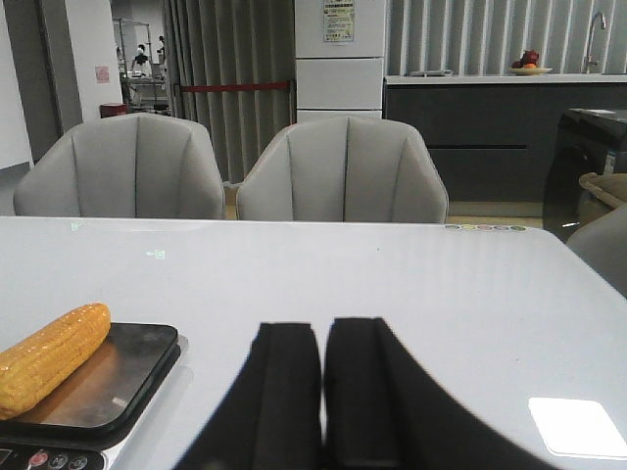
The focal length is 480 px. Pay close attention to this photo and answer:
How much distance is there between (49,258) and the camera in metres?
0.746

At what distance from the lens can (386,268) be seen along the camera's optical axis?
2.276 feet

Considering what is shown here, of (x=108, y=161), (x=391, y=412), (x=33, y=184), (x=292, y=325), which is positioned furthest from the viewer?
(x=108, y=161)

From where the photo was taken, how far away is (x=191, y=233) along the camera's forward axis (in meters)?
0.850

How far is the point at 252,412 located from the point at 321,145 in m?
1.121

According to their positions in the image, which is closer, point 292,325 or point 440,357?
point 292,325

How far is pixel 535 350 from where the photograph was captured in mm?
497

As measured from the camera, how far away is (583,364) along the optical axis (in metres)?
0.472

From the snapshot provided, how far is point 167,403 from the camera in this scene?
42.1 cm

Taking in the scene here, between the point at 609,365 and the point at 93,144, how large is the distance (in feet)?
3.786

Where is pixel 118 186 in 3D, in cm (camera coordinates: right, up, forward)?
(-48.4, 9.3, 121.9)

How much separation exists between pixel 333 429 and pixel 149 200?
3.987 ft

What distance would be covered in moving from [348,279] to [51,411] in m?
0.390

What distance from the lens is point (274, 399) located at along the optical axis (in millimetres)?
87

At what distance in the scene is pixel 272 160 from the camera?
3.779 feet

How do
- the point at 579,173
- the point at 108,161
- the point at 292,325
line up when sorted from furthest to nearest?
the point at 579,173, the point at 108,161, the point at 292,325

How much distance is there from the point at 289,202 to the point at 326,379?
1075mm

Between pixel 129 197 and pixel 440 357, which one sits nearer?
pixel 440 357

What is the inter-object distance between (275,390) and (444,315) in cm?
50.6

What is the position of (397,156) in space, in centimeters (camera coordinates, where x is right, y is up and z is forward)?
(20.1, 15.7, 112.0)

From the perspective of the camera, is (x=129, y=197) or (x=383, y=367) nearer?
(x=383, y=367)

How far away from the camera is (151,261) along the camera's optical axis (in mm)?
726

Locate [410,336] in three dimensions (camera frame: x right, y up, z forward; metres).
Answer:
(0.108, -0.122, 0.523)
